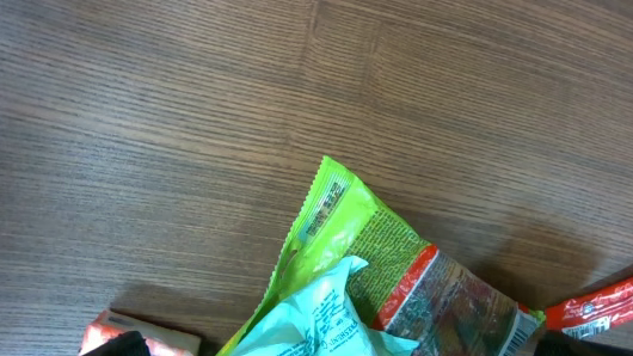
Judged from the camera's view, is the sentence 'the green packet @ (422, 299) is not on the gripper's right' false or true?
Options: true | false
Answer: false
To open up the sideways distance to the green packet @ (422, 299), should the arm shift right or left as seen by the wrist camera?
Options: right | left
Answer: left
